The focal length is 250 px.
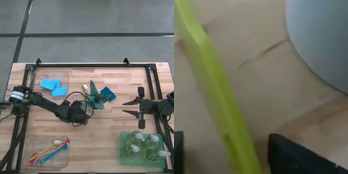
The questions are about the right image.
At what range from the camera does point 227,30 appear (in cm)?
11.8

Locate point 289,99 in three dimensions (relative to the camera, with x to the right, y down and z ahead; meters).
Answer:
(0.011, 0.005, 0.110)

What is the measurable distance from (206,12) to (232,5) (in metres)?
0.013

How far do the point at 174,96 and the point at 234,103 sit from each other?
2.7cm

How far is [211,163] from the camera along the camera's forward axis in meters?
0.097

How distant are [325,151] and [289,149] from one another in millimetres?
20

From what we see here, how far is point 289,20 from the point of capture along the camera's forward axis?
119 mm

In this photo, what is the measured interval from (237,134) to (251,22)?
0.055 meters

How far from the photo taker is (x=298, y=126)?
0.107 meters

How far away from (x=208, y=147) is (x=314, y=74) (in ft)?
0.179

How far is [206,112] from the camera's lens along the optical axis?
103mm

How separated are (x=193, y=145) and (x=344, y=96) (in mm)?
66

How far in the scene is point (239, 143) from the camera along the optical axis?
0.093 metres

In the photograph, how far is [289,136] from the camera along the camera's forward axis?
0.105 meters

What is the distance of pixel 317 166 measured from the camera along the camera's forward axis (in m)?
0.079

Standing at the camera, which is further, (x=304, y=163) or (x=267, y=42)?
(x=267, y=42)

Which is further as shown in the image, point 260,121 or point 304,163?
point 260,121

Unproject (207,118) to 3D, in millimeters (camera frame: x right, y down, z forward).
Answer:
(-22, 13, 103)

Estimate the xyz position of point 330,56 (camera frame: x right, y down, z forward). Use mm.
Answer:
(26, -11, 105)

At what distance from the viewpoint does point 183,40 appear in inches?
4.42
